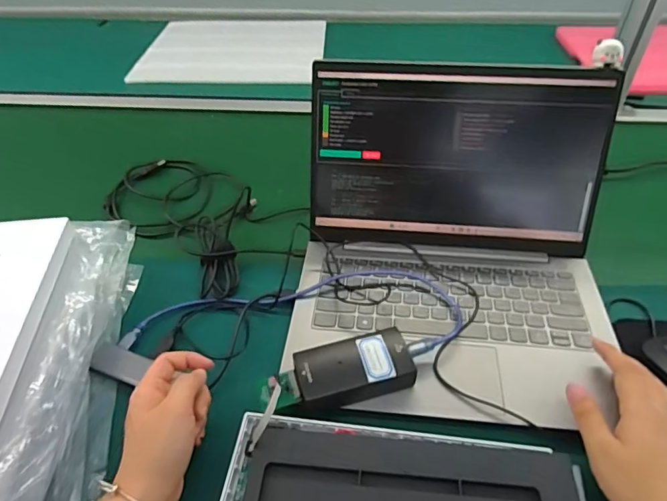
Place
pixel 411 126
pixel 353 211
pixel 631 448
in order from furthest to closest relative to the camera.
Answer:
pixel 411 126
pixel 353 211
pixel 631 448

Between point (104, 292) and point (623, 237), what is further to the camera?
point (623, 237)

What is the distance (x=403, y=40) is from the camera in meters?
1.186

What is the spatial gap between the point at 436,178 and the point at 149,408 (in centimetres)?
38.0

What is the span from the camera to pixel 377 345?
0.444 meters

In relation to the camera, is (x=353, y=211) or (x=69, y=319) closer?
(x=69, y=319)

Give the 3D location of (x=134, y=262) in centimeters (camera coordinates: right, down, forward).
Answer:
(-24.0, 1.5, 58.3)

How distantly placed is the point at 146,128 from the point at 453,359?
38.51 inches

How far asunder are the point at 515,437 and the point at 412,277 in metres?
0.198

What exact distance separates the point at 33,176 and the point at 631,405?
47.25 inches

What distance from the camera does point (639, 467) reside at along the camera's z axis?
0.353 meters

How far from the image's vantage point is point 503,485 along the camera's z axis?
0.367 metres

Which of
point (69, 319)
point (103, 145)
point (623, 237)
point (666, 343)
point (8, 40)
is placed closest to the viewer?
point (69, 319)

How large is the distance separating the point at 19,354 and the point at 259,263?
0.857ft

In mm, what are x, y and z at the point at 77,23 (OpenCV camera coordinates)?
(-820, -728, 1547)

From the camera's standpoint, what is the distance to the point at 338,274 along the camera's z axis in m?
0.537

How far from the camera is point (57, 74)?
5.274ft

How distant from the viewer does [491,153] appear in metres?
0.542

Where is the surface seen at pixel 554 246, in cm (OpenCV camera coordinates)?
(26.2, -0.5, 57.3)

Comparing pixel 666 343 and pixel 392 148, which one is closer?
pixel 666 343

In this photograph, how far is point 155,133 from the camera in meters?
1.168

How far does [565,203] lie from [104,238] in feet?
1.682

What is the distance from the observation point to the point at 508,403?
0.432 metres
